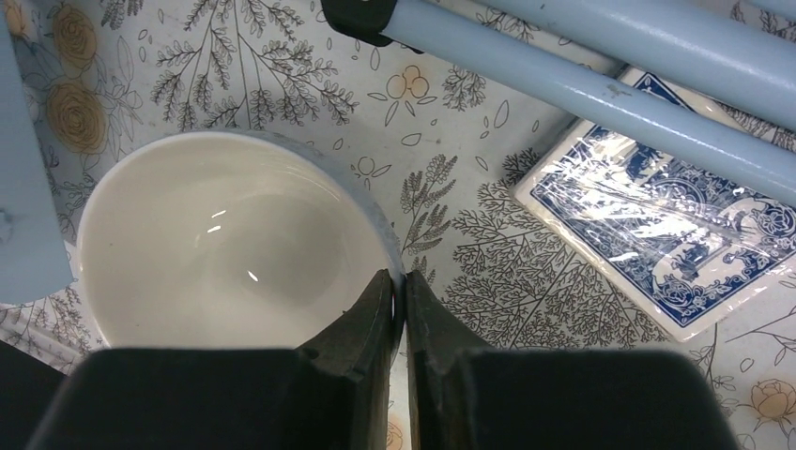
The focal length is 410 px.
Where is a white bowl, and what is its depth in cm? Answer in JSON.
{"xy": [233, 248], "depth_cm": 18.4}
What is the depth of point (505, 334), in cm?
19.2
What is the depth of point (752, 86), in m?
0.11
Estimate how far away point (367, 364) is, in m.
0.07
